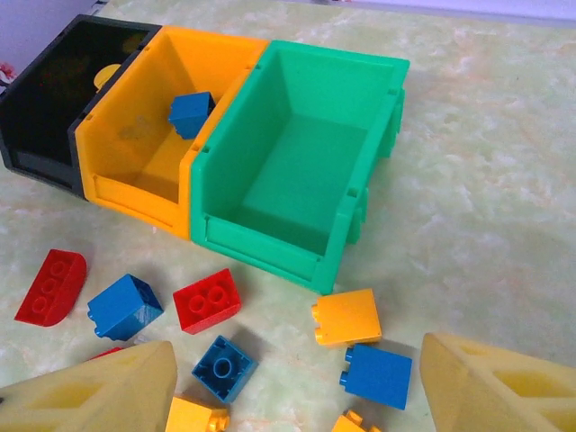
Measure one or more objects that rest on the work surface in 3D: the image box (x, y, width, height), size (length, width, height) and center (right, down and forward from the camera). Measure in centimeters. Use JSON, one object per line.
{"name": "red toy block", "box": [173, 269, 68, 66], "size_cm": [4.8, 3.5, 2.4], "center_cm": [-6.0, 7.0, 27.5]}
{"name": "red toy block", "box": [14, 249, 73, 78], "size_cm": [6.3, 3.5, 2.4], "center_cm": [-20.0, 6.5, 30.6]}
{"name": "green plastic bin", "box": [191, 41, 219, 253], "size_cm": [17.7, 12.1, 7.9], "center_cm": [1.3, -4.0, 28.4]}

